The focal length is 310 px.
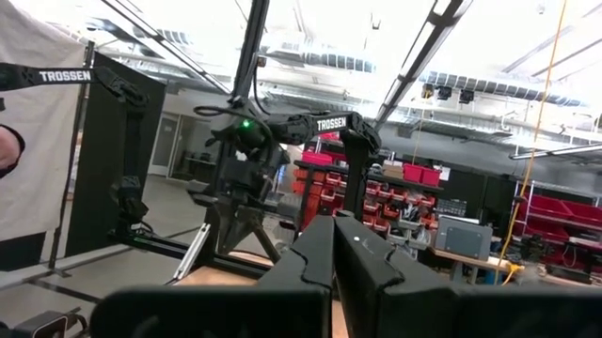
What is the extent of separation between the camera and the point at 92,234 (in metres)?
2.606

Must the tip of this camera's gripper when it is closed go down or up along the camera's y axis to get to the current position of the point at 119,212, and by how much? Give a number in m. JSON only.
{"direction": "down", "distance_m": 0.093}

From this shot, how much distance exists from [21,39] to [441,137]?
174.20 inches

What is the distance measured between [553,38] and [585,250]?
218.6 centimetres

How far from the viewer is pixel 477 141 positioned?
166.57 inches

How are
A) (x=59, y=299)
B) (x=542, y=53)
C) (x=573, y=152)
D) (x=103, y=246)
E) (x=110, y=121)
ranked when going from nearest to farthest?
1. (x=59, y=299)
2. (x=110, y=121)
3. (x=103, y=246)
4. (x=542, y=53)
5. (x=573, y=152)

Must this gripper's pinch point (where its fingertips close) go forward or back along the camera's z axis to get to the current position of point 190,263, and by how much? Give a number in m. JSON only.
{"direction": "forward", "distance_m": 0.586}

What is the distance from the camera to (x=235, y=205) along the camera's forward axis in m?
0.454

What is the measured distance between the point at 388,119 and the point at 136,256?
3.584m

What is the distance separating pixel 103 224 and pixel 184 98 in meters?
2.619

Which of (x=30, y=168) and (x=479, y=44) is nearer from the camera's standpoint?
(x=30, y=168)

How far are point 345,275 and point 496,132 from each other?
4767 mm

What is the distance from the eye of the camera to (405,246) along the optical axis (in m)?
2.059

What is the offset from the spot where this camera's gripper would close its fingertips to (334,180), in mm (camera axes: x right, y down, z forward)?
(229, 57, 2176)

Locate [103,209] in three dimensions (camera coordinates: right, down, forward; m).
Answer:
(-1.744, 0.344, 2.655)

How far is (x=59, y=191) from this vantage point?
7.322 ft

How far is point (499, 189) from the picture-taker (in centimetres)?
357.9

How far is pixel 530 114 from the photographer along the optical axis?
12.851 feet

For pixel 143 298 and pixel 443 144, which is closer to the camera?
pixel 143 298

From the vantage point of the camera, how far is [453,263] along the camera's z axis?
2.288m

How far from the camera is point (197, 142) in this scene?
15.376ft

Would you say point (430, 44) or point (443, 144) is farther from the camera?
point (443, 144)

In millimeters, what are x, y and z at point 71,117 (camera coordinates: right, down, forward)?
(-1679, -386, 2197)

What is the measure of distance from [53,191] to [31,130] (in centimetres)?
46.8

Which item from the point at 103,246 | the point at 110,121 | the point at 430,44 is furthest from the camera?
the point at 103,246

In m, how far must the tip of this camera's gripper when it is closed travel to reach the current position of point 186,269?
0.665

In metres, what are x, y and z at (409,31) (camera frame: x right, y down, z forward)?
(1.119, -1.456, 3.159)
